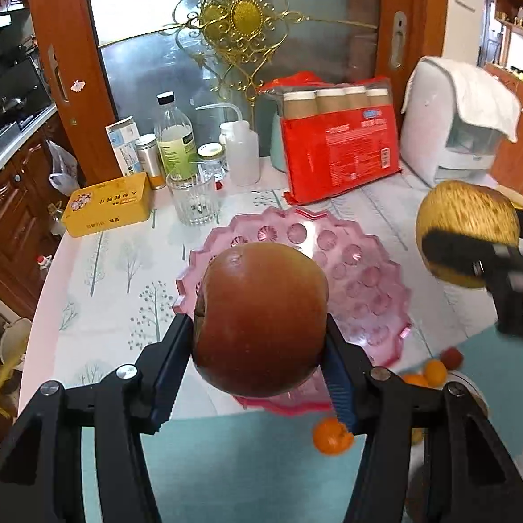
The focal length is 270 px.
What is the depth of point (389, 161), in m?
0.504
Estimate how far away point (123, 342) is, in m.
0.338
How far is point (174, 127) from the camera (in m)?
0.458
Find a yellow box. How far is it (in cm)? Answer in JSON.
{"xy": [109, 209], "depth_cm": 46.1}
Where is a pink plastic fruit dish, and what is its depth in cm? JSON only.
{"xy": [367, 278], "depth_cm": 34.0}
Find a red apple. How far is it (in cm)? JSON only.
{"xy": [260, 319], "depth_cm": 8.3}
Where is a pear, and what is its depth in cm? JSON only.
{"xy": [467, 229], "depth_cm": 9.5}
